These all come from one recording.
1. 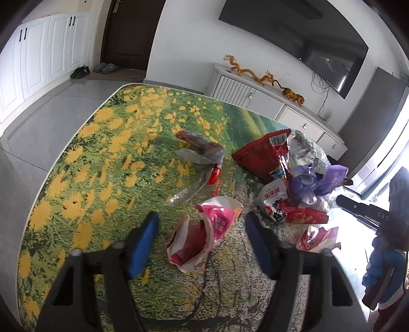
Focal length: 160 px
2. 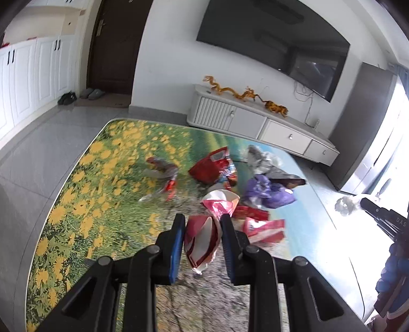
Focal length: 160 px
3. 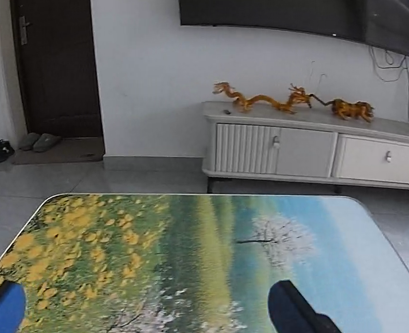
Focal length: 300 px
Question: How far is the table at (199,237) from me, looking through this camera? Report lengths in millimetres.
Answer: It's 410 mm away.

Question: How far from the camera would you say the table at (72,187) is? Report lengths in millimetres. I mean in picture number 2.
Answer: Its depth is about 204 mm.

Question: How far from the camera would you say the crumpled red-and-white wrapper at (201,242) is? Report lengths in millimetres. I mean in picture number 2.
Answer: Approximately 96 mm.

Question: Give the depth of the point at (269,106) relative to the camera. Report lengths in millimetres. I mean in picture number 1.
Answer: 1150 mm or so.

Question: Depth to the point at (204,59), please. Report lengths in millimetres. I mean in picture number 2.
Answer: Its depth is about 1213 mm.

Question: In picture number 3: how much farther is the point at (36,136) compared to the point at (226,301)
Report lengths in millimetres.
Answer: by 1798 mm

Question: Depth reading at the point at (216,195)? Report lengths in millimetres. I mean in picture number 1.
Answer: 169 mm, roughly.

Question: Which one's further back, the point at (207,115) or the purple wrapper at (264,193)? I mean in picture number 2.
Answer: I think the point at (207,115).

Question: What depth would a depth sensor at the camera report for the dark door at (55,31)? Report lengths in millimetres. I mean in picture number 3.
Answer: It's roughly 1764 mm from the lens.

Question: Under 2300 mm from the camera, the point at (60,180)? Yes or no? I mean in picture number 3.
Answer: yes

